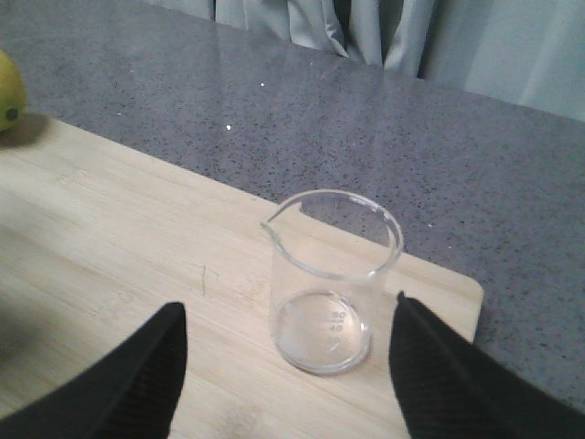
In the end effector's frame, what displacement reaches the lemon at pixel column 13, row 95? Roughly is fine. Tell me briefly.
It needs 175 millimetres left, 38 millimetres up and 194 millimetres forward.

